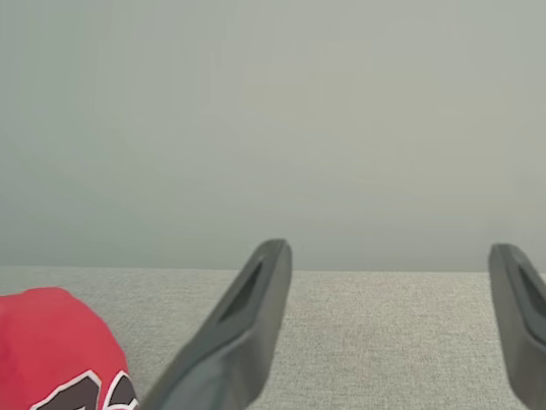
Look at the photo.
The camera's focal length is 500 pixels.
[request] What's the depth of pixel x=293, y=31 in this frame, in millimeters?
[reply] Approximately 543 millimeters
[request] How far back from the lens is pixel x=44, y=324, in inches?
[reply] Approximately 12.4 inches
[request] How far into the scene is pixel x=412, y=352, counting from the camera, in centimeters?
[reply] Approximately 32.1 centimeters
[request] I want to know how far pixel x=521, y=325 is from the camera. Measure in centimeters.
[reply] Approximately 7.8 centimeters
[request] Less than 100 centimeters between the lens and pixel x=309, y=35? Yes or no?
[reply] Yes
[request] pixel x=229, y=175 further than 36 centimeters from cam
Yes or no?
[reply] Yes
